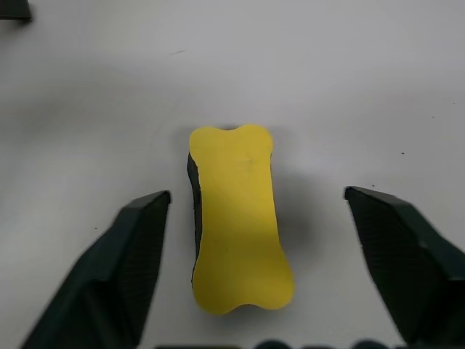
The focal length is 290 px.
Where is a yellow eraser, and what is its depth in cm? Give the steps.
Position in the image: (240, 219)
Opposite edges: (230, 129), (244, 305)
Size in the image = sqrt((244 - 230)^2 + (305 - 129)^2) = 177 px
Actual size: about 6.9 cm
Distance from the camera = focal length * actual size / size in the image = 290 * 6.9 / 177 = 11.3 cm
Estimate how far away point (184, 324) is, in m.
0.104
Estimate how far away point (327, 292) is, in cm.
10.9
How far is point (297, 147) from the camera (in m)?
0.140
